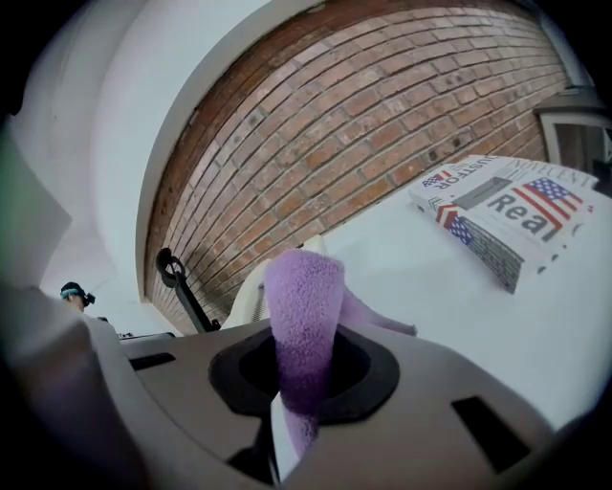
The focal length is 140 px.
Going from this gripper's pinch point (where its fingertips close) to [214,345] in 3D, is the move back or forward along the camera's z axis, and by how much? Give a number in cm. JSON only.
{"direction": "back", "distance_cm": 5.6}

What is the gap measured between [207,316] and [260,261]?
94.4 cm

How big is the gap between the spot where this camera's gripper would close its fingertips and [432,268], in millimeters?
153

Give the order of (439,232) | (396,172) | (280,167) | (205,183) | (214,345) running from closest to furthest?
(214,345) → (439,232) → (396,172) → (280,167) → (205,183)

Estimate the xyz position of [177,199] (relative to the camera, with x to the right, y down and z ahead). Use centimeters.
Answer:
(-65.5, -22.1, 56.3)

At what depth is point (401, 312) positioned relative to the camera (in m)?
0.122

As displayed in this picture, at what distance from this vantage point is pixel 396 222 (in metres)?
0.258

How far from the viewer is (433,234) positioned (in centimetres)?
16.6

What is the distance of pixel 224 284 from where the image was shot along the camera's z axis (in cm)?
74.4

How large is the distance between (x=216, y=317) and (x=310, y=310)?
129.9 centimetres

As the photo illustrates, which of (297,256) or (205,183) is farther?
(205,183)

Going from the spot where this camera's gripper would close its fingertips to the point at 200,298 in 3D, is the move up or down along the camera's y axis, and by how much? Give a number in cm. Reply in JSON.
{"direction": "down", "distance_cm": 36.0}

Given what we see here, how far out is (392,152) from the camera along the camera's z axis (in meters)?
0.340

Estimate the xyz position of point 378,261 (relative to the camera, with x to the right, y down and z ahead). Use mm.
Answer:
(109, 28, 210)

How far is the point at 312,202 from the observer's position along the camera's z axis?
454mm

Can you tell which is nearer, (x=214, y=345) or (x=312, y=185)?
(x=214, y=345)

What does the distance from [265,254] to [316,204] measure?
0.295 m

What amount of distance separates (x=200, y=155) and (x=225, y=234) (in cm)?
35.2

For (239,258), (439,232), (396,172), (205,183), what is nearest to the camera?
(439,232)

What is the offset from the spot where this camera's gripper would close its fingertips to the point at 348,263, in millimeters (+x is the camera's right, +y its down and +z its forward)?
(83, -15, 156)

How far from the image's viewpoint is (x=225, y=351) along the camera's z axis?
4.7 cm

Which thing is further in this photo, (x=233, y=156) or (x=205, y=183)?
(x=205, y=183)

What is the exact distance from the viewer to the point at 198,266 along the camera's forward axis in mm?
738

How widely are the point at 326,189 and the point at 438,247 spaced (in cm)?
34.7

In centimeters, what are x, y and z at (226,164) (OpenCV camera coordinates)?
(-29.9, -29.1, 44.9)

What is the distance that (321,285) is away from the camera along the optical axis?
0.219ft

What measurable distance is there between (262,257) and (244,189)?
0.285 metres
